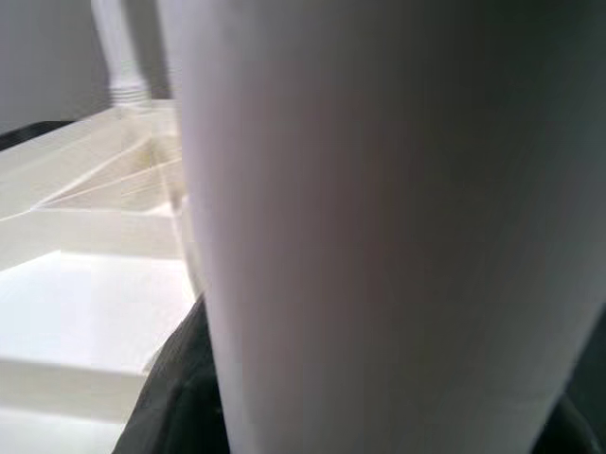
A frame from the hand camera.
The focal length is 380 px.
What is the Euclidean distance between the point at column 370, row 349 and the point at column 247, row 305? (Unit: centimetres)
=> 2.3 centimetres
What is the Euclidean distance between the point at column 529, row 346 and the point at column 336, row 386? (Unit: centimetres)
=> 3.1 centimetres
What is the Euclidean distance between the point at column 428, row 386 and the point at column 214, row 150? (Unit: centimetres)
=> 5.8 centimetres
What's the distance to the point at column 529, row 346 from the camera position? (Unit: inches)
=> 2.3 inches
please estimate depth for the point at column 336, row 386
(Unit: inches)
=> 2.5 inches
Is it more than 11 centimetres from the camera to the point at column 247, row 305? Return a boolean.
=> false
